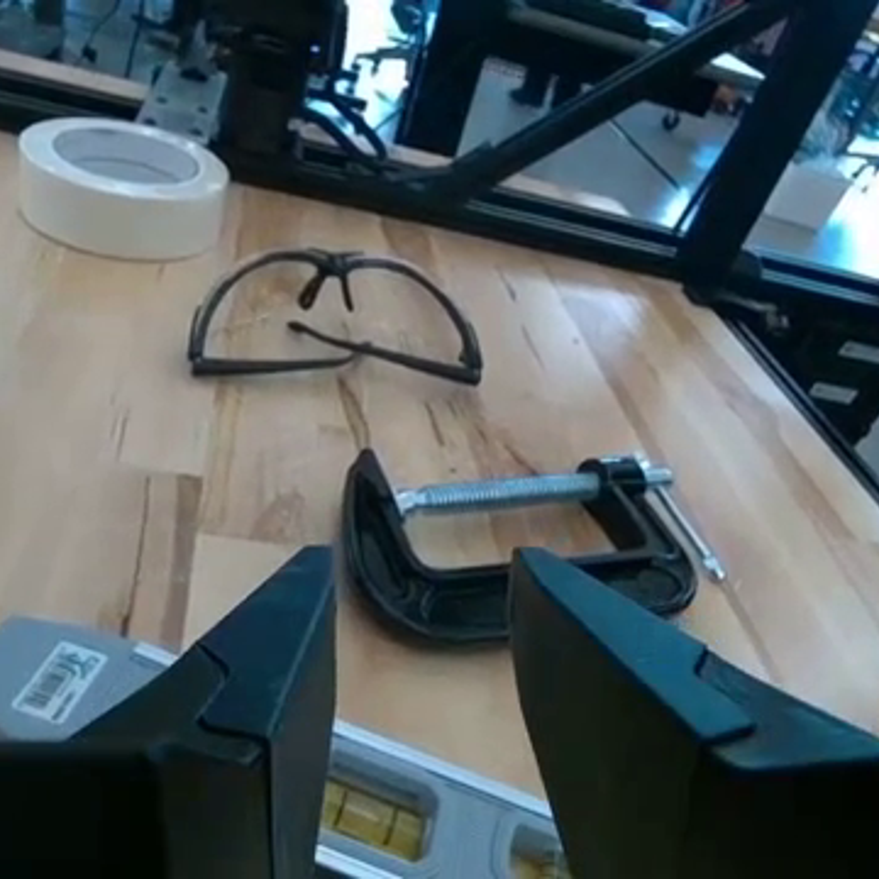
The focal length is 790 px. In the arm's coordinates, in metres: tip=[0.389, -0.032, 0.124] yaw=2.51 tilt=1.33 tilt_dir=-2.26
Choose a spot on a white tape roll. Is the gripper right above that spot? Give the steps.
White tape roll: pixel (123, 184)
Going straight down, the gripper lands: below the picture
Gap right in the picture ≈ -0.129 m
Gap up in the picture ≈ 0.346 m
Picture right, in the arm's axes = (cos(yaw), sin(yaw)) = (cos(2.51), sin(2.51)) = (-0.807, 0.590)
Picture up, in the arm's axes = (-sin(yaw), cos(yaw)) = (-0.590, -0.807)
Move = gap right × picture right + gap up × picture up = -0.129 × (-0.807, 0.590) + 0.346 × (-0.590, -0.807) = (-0.100, -0.355) m
Goal = tip + move = (0.389, -0.032) + (-0.100, -0.355) = (0.289, -0.387) m
Distance to move = √((-0.100)² + (-0.355)²) = 0.369 m
Lined up (within 0.02 m)? 0.369 ≥ 0.02, so no
